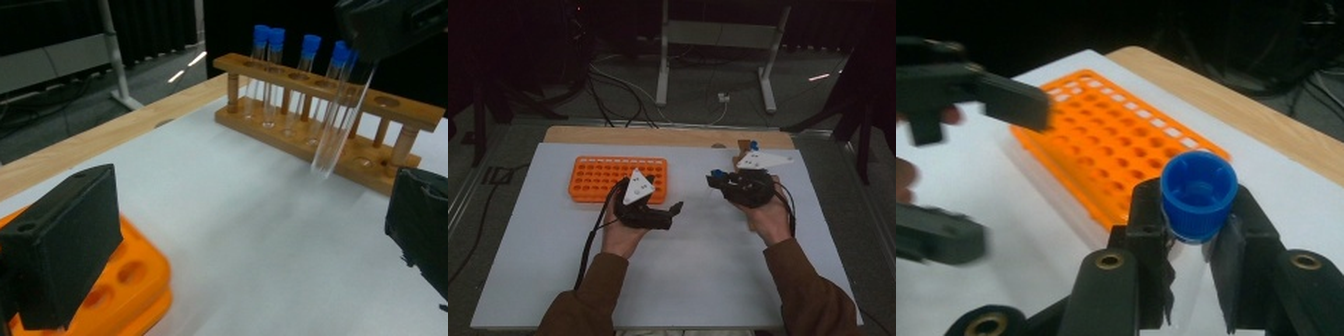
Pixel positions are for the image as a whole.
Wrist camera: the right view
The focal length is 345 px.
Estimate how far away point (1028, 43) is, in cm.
108.1
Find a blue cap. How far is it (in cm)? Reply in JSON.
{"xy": [1198, 194], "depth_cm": 9.4}
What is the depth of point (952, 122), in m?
0.193
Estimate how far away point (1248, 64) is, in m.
1.502
